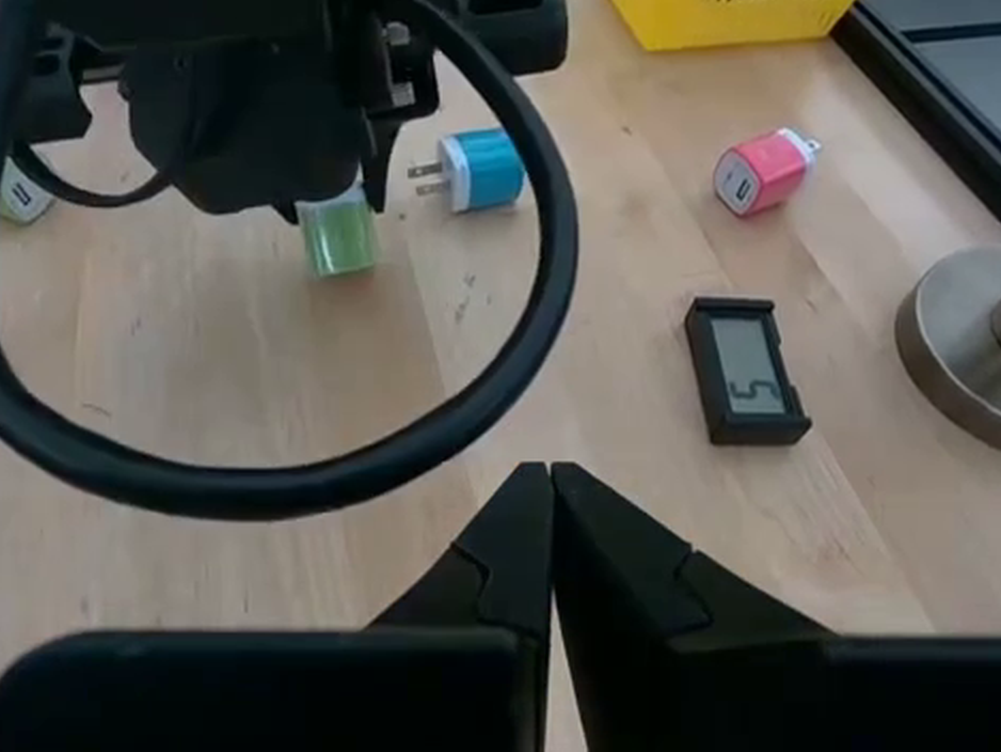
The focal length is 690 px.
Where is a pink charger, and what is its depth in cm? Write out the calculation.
Position in the image: (765, 171)
Endpoints: (754, 137), (780, 203)
Size in pixels = sqrt((780 - 754)**2 + (203 - 137)**2) = 71 px
Actual size ~ 3.4 cm
Distance = focal length * actual size / size in pixels = 690 * 3.4 / 71 = 33.0 cm
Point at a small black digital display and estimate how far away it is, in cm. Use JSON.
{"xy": [748, 368], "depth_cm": 27.5}
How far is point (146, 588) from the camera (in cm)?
22.4
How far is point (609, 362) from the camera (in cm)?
28.8
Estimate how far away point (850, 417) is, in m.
0.280
